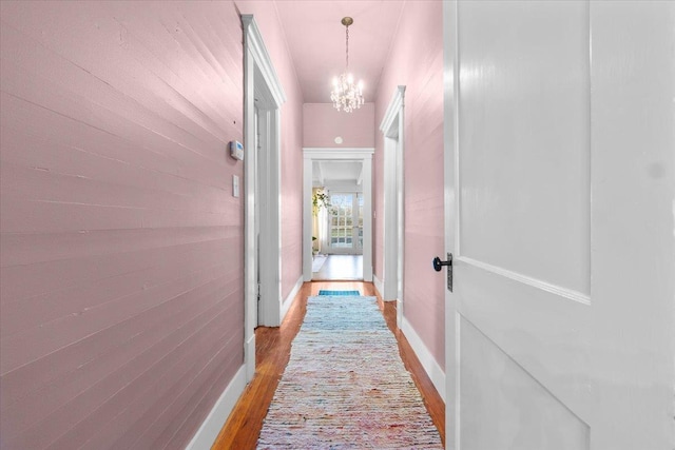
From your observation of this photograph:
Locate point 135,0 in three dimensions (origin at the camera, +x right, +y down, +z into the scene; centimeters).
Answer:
(-56, -62, 100)

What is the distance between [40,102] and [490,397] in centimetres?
116

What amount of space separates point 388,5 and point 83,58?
115 inches

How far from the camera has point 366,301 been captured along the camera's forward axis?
4.26 m

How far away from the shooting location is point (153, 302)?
1.10 metres

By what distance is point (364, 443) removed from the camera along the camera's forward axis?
1590mm

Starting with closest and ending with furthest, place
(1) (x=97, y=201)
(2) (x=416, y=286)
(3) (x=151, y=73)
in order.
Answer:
(1) (x=97, y=201) < (3) (x=151, y=73) < (2) (x=416, y=286)

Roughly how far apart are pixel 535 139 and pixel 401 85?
2.64m

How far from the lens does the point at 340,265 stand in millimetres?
8320

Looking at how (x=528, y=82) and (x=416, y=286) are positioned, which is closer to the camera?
(x=528, y=82)

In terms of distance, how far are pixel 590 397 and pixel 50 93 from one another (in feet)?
3.56

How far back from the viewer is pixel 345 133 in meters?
5.43

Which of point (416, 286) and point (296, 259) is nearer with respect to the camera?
point (416, 286)

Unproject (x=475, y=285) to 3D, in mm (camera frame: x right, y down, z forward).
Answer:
(371, 162, 981)

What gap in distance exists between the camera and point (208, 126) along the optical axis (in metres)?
1.56

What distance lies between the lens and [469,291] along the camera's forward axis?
1020mm

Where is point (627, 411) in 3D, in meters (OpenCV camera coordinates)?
(0.38, 0.24, 0.48)

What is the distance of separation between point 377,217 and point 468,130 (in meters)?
4.22

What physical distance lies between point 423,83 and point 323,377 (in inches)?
79.2

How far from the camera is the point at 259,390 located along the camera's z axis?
2074 millimetres

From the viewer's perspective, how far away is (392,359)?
2.52 metres

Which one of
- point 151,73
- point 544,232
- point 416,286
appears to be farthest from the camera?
point 416,286

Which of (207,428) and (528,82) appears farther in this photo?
(207,428)
